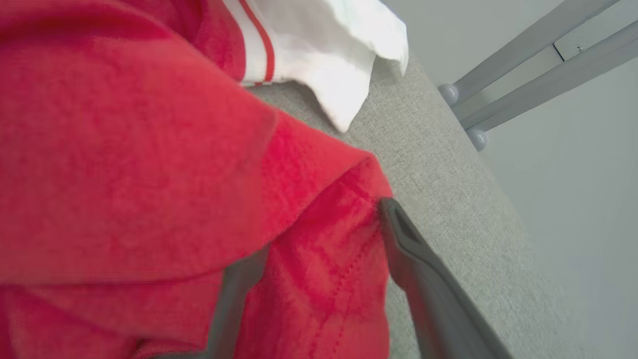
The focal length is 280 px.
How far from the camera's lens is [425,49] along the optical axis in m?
0.515

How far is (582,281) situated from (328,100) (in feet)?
2.061

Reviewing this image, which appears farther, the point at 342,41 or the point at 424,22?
the point at 424,22

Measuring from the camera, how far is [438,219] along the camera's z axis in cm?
16.4

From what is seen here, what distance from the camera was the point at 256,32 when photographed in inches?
5.03

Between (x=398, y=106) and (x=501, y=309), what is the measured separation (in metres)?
0.143

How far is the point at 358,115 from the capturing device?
156 mm

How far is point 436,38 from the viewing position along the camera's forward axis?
20.52 inches

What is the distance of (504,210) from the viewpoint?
21.3 centimetres

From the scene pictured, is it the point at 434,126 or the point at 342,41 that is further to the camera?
the point at 434,126

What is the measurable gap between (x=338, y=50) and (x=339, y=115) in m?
0.039

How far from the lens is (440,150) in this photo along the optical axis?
0.192 metres

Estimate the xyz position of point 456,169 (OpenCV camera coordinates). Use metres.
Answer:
(0.097, -0.007, 0.195)

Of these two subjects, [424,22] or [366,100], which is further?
[424,22]

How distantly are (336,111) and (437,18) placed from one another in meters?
0.514

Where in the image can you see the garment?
(97,148)

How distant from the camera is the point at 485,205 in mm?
200

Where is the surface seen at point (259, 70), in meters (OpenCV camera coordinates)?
(-0.027, -0.049, 0.126)
